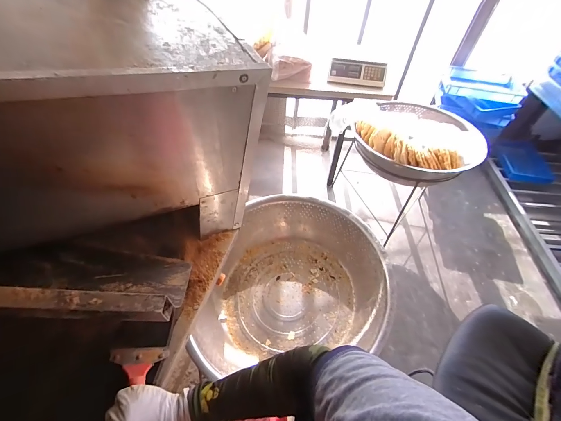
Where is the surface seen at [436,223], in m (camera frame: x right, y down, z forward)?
(1.159, 0.099, 2.013)

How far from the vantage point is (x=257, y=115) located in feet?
1.574

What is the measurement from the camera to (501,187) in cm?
227.8

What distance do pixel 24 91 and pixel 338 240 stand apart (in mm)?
948

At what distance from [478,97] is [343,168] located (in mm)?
1064

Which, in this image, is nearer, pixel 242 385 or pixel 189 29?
pixel 242 385

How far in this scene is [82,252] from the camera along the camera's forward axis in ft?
1.874

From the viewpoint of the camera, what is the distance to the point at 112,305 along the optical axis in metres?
0.357

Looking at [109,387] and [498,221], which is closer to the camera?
[109,387]

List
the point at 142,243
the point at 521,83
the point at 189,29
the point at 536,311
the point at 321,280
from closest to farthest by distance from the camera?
the point at 189,29 → the point at 142,243 → the point at 321,280 → the point at 536,311 → the point at 521,83

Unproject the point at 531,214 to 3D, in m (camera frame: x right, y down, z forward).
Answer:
(1.872, 0.029, 2.021)

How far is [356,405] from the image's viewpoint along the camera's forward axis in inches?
9.39

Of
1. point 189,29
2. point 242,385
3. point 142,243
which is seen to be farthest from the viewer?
point 142,243

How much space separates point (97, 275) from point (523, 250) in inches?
97.16

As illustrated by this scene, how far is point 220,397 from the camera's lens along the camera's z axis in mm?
397

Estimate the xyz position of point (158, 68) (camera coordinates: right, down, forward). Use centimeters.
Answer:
(-16.0, -18.6, 35.5)

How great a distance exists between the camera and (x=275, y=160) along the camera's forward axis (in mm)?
2317

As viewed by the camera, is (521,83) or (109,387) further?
(521,83)

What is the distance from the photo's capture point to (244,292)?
3.386ft

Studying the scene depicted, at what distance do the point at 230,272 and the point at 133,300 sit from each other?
0.714m

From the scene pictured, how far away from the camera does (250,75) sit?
1.345 ft

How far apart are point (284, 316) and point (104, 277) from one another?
612mm

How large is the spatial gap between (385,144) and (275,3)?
1.254 metres
